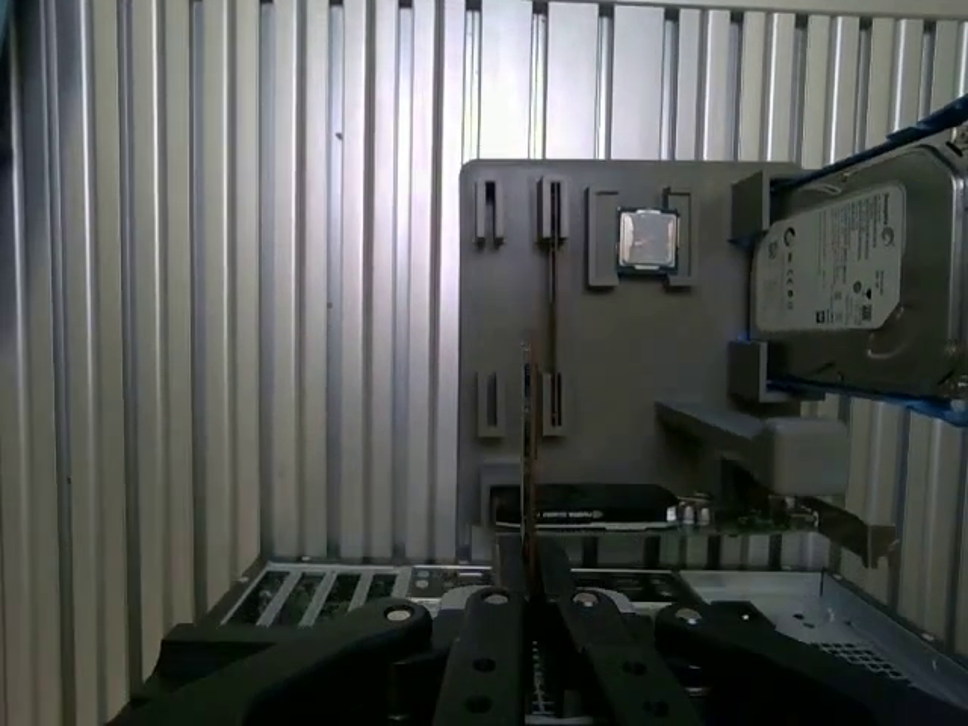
The square silver processor chip at (646, 230): how wide? about 3.4 cm
From the camera, how far is the square silver processor chip at (646, 230)? about 33.6 cm
